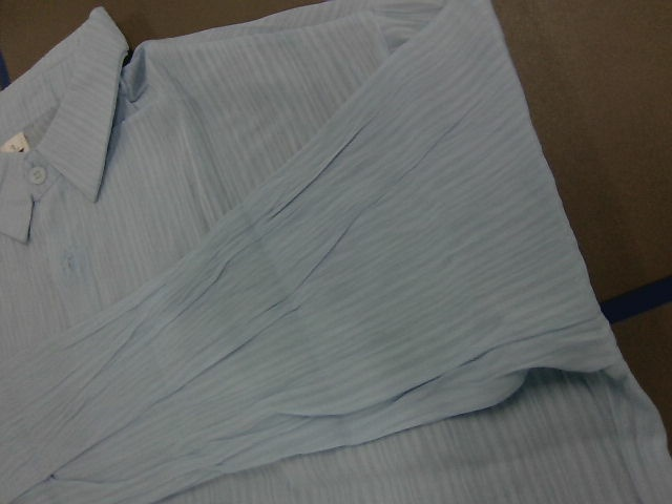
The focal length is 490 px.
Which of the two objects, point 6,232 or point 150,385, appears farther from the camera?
point 6,232

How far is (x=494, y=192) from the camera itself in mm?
221

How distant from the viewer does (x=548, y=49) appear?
227 millimetres

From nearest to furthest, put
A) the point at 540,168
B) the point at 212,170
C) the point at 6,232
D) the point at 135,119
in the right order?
the point at 540,168, the point at 212,170, the point at 135,119, the point at 6,232

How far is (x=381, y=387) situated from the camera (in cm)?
23.8

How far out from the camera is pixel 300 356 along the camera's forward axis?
256 mm

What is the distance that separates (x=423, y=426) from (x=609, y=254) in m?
0.115

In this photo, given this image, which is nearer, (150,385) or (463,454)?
(463,454)

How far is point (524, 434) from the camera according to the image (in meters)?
0.215

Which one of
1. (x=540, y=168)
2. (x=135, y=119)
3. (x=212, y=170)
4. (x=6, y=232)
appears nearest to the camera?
(x=540, y=168)

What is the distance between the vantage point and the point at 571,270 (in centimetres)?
20.0

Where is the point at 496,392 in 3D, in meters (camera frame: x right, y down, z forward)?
(0.069, 0.062, 0.212)

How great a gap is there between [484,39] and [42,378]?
1.094 ft

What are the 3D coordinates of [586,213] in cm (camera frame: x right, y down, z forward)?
(11.1, -1.6, 21.6)

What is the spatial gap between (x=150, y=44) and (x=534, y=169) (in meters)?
0.248

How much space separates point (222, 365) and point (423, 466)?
0.393 ft

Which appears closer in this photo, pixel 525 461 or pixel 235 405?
pixel 525 461

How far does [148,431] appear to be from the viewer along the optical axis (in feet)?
0.937

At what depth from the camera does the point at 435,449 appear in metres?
0.228

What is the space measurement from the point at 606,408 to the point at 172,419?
224 mm

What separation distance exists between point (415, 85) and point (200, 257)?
0.503 ft

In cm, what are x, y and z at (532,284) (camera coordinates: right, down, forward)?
(8.3, 1.4, 20.7)

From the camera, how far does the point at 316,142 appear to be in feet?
0.869
